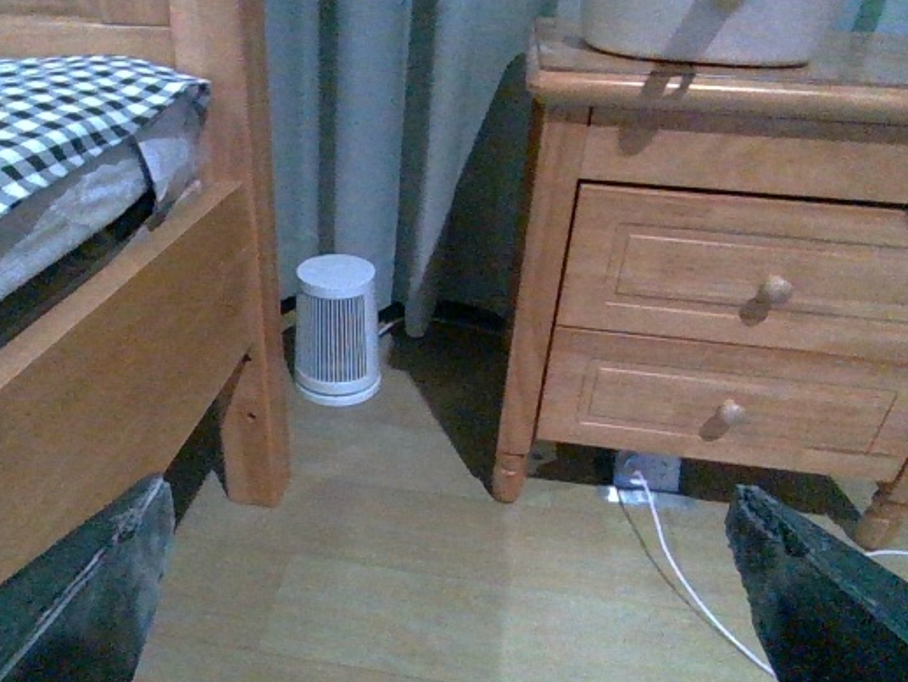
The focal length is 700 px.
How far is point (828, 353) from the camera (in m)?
0.655
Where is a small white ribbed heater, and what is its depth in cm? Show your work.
Pixel: (339, 330)
Edges: (337, 255), (337, 405)
Apparent size = 405 - 255 = 150 px
Real size ≈ 21.2 cm
Distance from the camera = focal length * real size / apparent size = 700 * 21.2 / 150 = 98.9 cm
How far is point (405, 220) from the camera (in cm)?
99.0
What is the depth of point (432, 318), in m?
1.132
